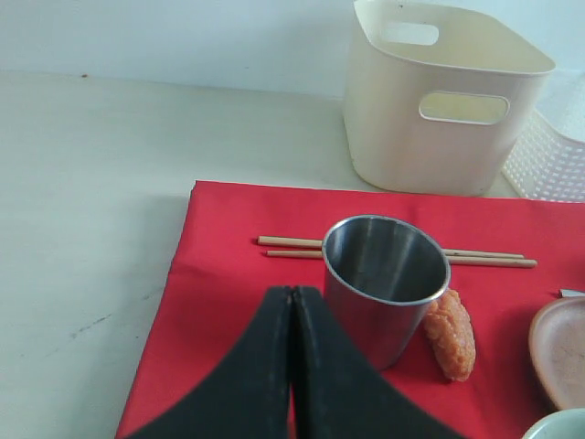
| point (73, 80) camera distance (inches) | 25 |
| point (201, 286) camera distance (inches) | 13 |
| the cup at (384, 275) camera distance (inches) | 13 |
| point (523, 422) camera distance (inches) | 11 |
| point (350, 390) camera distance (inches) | 3 |
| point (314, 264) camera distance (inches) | 14 |
